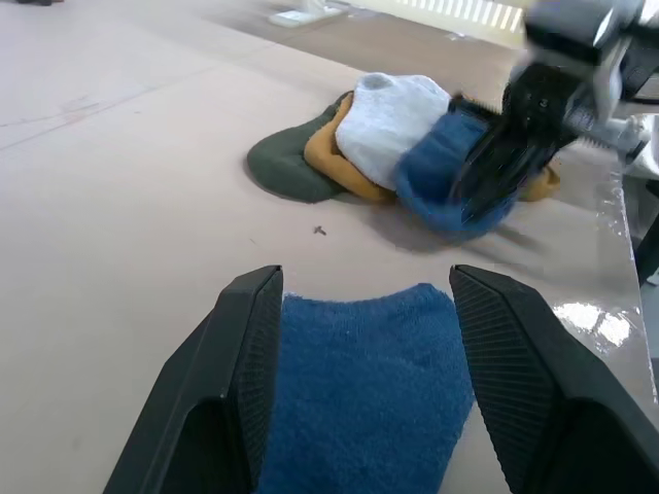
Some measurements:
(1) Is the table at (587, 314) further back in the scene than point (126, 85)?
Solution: Nope
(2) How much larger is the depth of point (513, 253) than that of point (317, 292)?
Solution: 4.3 centimeters
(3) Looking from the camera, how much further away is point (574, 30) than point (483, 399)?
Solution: 10.1 centimeters
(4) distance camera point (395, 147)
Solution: 25.6 centimeters
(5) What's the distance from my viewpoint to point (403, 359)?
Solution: 16.0 centimeters
